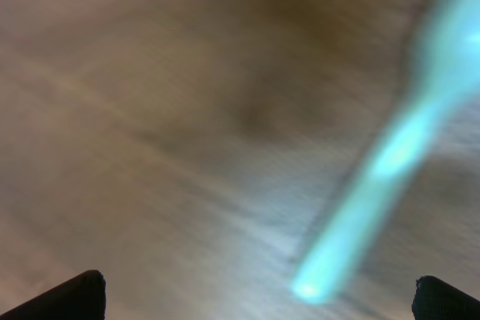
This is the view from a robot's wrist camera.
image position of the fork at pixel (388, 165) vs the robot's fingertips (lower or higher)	higher
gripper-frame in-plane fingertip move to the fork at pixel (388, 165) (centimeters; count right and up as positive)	[+4.9, +2.2]
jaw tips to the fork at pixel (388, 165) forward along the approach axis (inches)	1.6
